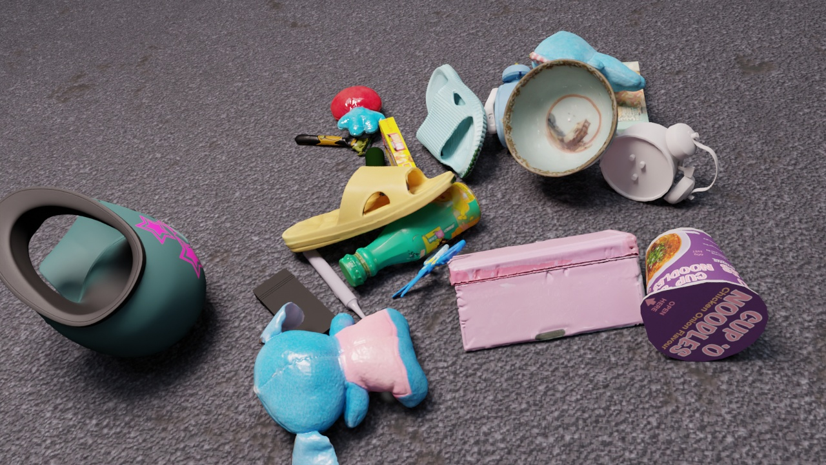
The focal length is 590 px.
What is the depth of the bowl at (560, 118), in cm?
84.5
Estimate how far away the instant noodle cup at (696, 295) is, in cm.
68.7
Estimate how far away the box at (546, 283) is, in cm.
75.8
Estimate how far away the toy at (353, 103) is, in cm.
105.7
